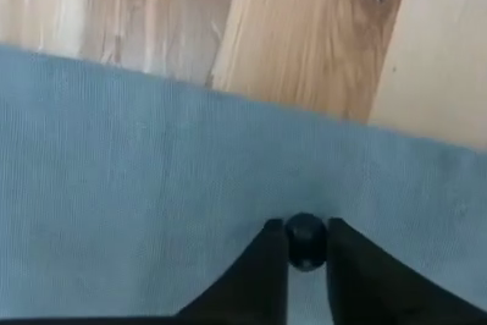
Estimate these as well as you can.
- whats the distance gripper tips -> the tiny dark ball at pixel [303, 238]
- Right now, the tiny dark ball at pixel [303, 238] is 0.4 centimeters from the gripper tips.
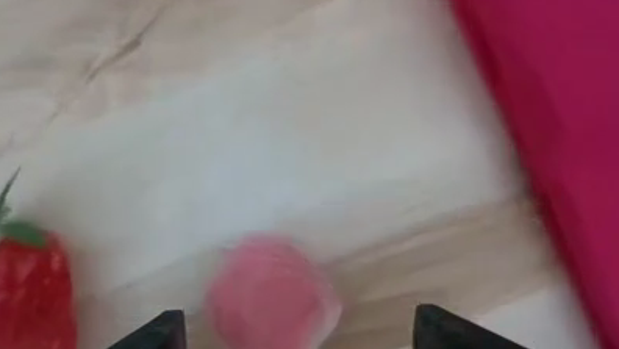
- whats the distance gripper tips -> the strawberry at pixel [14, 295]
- Right now, the strawberry at pixel [14, 295] is 6.2 centimeters from the gripper tips.
